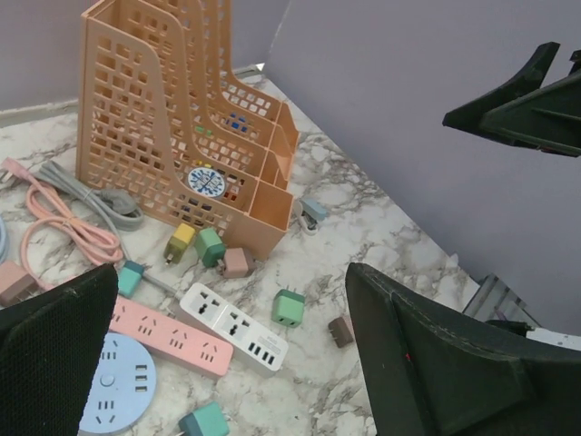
> Which side should I shove the pink power strip at (200, 351) from, right or left, so it slides out of the frame across the closer side edge?
(1) left (2) right
2
> Would a leftward sideways sweep of the gripper, in the camera's view, be the direction that could clip the white power strip at (208, 312)?
(1) yes (2) no
1
> Which side should I shove the teal plug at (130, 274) from, right or left, so it slides out of the frame across the closer side edge?
(1) left (2) right
2
